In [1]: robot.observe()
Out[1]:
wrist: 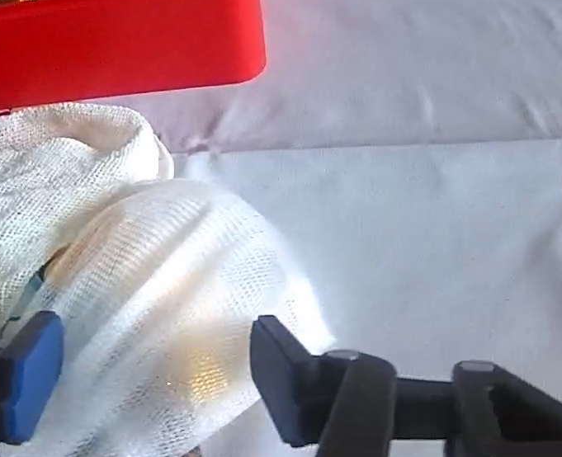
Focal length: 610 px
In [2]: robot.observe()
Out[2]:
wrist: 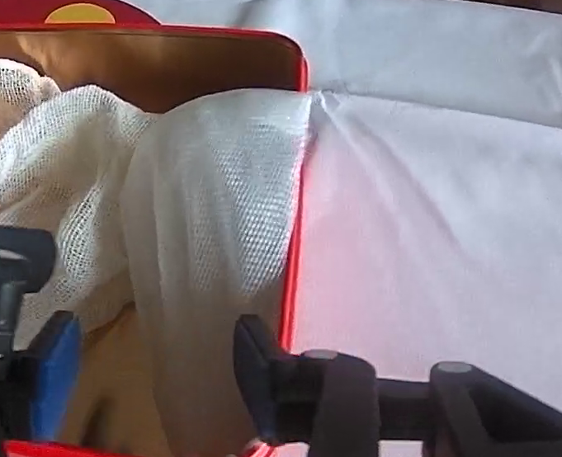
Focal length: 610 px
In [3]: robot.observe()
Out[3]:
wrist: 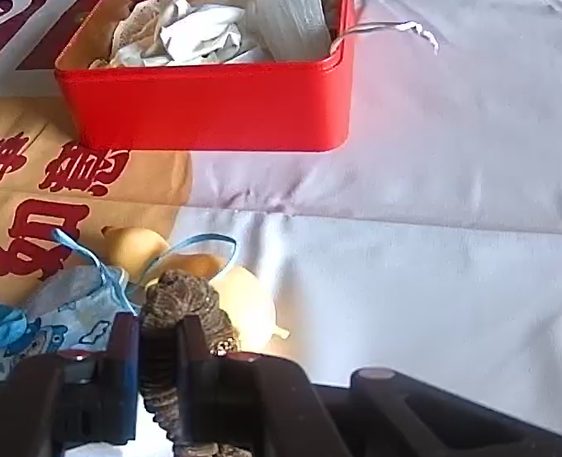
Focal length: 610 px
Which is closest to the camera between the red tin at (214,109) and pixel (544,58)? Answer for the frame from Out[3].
the red tin at (214,109)

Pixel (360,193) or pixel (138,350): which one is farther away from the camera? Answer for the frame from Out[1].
pixel (360,193)

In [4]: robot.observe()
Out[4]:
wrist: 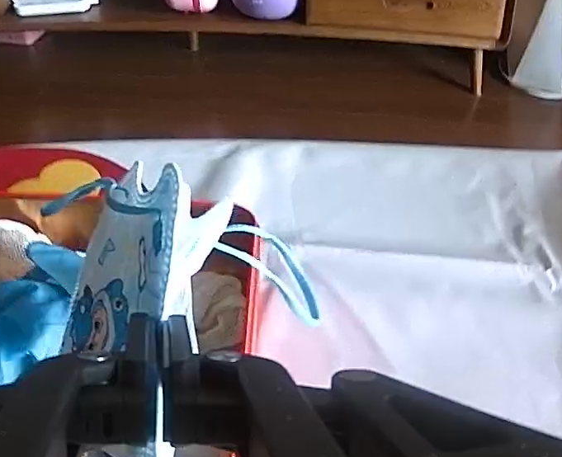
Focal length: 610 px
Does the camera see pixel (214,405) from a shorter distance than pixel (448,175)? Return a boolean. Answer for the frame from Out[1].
true

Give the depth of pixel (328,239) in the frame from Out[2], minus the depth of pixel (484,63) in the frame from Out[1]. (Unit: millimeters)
-51 millimeters

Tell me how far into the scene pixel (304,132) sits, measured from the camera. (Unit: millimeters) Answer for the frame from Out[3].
359 millimeters

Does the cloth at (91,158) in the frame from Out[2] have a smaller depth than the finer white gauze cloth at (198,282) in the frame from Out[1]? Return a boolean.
false

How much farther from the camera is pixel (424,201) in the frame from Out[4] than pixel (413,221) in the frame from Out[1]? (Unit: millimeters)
175 millimeters

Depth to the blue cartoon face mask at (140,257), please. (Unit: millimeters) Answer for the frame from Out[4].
142 millimeters

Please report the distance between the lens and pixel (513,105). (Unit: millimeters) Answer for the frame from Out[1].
289 millimeters

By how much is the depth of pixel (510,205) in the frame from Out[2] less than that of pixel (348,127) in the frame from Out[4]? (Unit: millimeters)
1139 millimeters

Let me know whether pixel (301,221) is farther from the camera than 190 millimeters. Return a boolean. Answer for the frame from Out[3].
true

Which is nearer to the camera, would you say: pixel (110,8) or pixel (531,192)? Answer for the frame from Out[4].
pixel (531,192)

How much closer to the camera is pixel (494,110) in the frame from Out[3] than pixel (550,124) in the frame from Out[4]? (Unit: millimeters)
1096 millimeters

